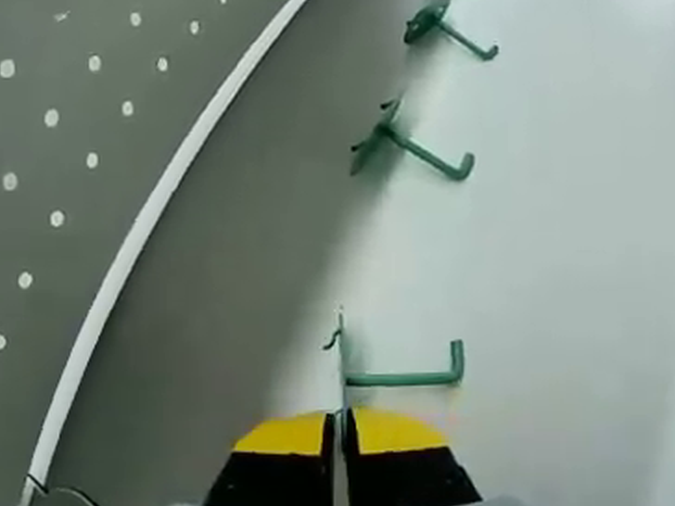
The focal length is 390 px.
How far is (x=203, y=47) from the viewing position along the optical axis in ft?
0.525

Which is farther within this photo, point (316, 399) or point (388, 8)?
point (388, 8)

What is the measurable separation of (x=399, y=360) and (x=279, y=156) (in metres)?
0.103

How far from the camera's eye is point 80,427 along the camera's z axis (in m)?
0.133

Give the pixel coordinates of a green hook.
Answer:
(405, 375)

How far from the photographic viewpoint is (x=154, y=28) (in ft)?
0.421

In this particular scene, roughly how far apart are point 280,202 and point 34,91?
0.108 meters

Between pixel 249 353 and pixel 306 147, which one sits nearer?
pixel 249 353

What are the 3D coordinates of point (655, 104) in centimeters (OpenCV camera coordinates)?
(18.2, -8.0, 15.6)

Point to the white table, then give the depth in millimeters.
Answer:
(605,202), 141 millimeters

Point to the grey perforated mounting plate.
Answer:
[12, 54]

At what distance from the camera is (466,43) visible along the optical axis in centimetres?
18.4

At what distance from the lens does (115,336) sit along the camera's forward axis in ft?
0.488

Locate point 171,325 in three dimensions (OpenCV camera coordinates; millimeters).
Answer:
(-67, 30, 148)

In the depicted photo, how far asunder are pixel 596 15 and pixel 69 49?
0.302 metres

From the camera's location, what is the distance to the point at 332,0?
0.221m

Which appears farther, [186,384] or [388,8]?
[388,8]

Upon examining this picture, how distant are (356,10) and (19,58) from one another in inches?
7.76

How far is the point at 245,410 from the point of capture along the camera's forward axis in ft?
0.430

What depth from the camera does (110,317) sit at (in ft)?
0.501
